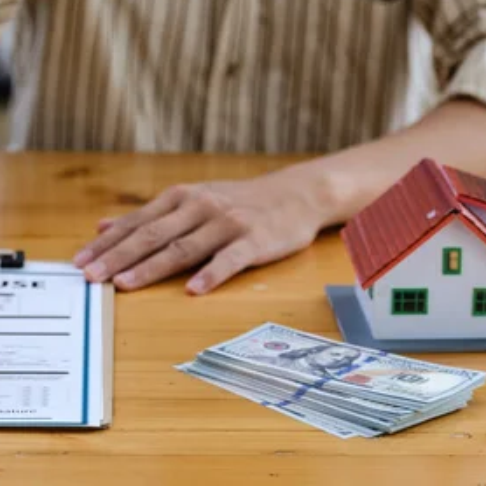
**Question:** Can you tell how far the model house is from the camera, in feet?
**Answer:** around 4 ft

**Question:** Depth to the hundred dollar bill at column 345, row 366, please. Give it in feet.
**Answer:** around 4 ft

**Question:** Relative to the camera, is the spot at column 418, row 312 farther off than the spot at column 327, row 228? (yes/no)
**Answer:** no

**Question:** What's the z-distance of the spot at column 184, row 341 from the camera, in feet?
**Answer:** around 4 ft

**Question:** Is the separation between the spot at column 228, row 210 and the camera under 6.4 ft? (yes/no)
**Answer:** yes

